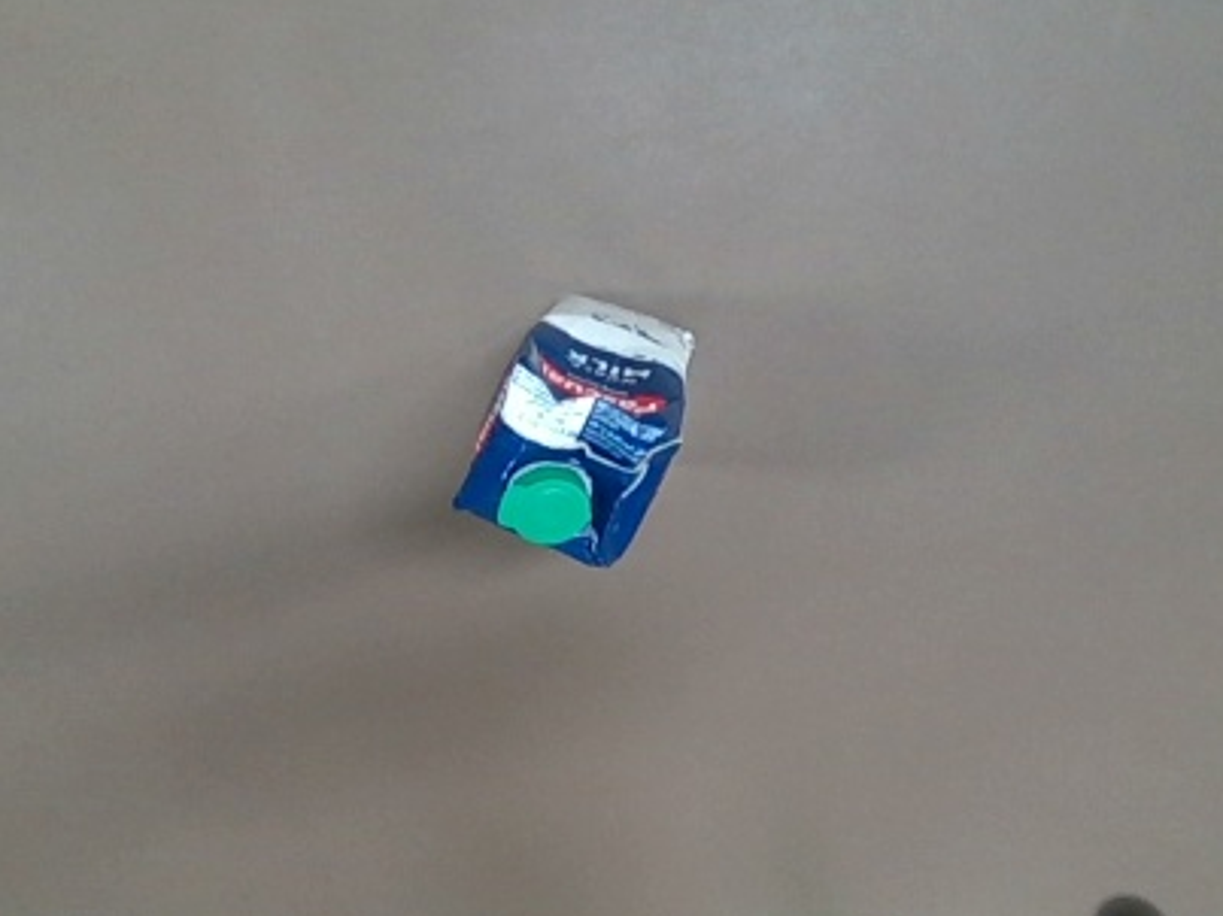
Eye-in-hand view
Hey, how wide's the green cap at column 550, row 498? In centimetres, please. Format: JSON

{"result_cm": 3.5}

